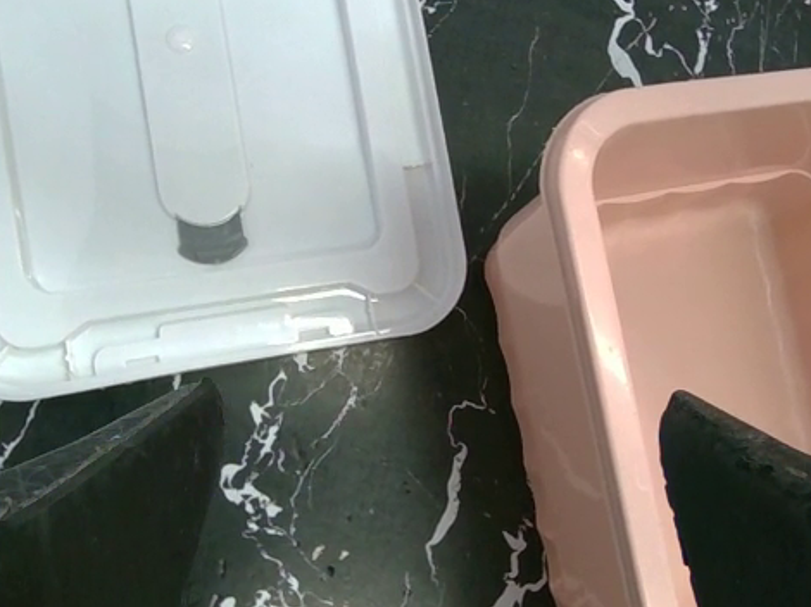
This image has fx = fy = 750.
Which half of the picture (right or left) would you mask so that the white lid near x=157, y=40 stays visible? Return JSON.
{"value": "right"}

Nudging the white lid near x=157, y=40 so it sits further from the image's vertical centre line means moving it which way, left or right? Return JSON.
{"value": "left"}

